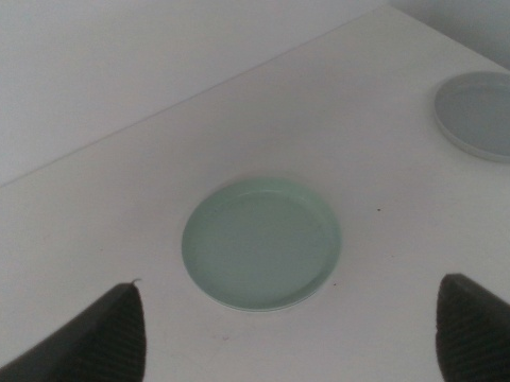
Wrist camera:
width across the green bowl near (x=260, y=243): 18.5 centimeters
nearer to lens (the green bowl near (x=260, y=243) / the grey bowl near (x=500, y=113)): the green bowl
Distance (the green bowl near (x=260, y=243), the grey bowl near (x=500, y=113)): 40.5 centimeters
